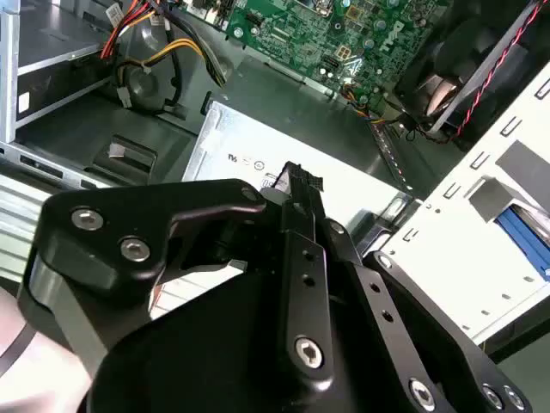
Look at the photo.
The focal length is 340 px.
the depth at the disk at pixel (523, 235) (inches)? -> The camera is 12.7 inches from the disk at pixel (523, 235).
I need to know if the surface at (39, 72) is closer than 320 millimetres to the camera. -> yes
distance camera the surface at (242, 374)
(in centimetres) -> 6.2 centimetres from the camera.
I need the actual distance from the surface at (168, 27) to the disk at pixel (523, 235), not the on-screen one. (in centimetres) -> Somewhere around 38.3 centimetres.
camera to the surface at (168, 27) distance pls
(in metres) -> Close to 0.302 metres.
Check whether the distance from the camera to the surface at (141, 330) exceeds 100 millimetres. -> no
